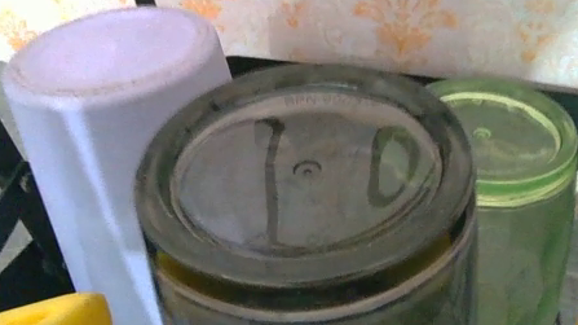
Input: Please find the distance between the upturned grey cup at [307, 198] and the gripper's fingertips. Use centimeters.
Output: 3 cm
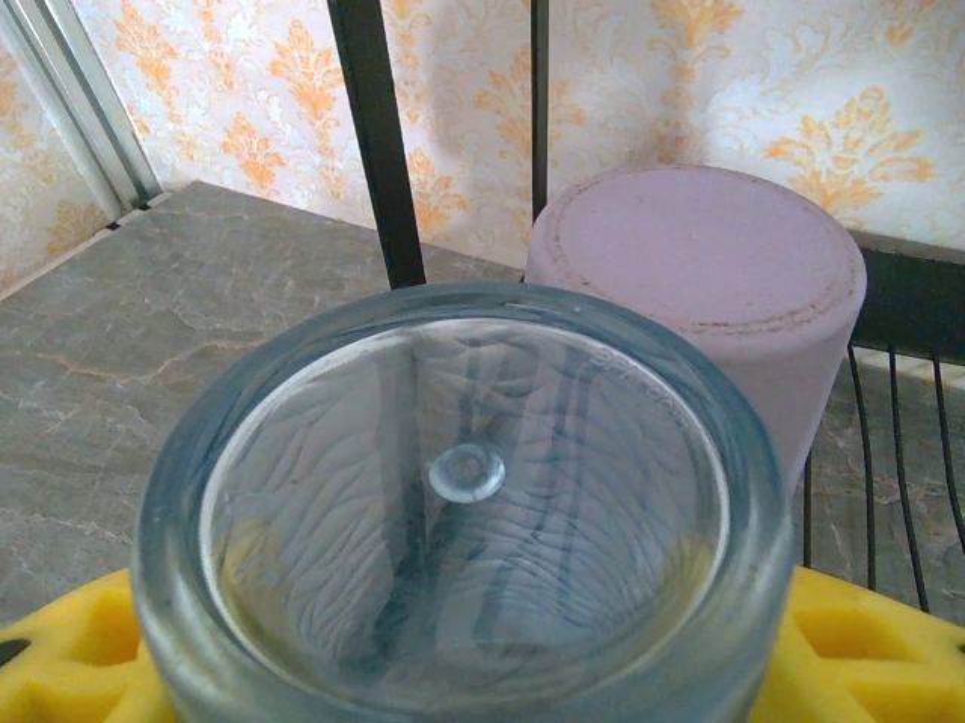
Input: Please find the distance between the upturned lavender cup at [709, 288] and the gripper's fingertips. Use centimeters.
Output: 6 cm
